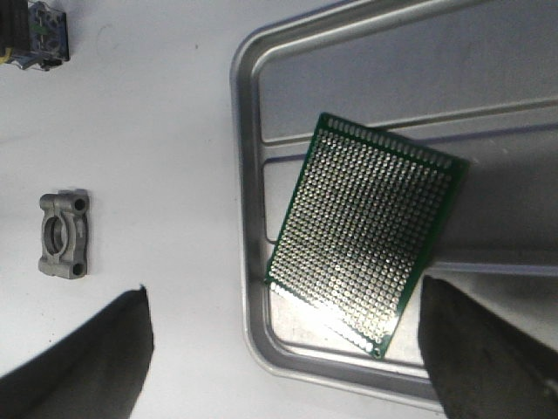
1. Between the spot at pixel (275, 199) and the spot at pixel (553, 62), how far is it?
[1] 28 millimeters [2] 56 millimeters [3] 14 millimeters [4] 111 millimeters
4
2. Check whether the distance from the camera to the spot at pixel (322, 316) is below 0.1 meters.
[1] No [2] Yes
1
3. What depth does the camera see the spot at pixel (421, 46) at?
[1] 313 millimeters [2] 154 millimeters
2
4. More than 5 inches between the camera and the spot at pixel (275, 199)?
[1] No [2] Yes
2
